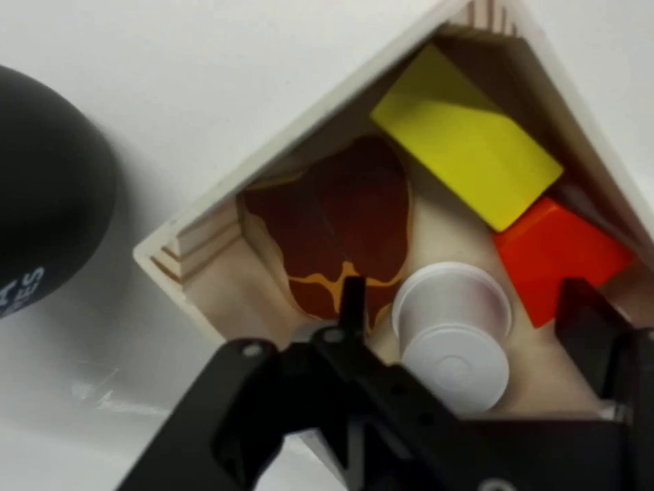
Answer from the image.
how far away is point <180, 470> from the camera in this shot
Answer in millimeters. Roughly 83 millimeters from the viewpoint.
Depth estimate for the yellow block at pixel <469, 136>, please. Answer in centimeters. Maybe 14.0 centimeters.
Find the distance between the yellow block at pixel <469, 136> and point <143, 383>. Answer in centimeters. Estimated: 20.1 centimeters.
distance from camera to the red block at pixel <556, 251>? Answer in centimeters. It's 15.0 centimeters away.
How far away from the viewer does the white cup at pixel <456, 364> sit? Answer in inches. 6.0 inches.
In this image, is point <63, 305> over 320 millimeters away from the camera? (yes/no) no
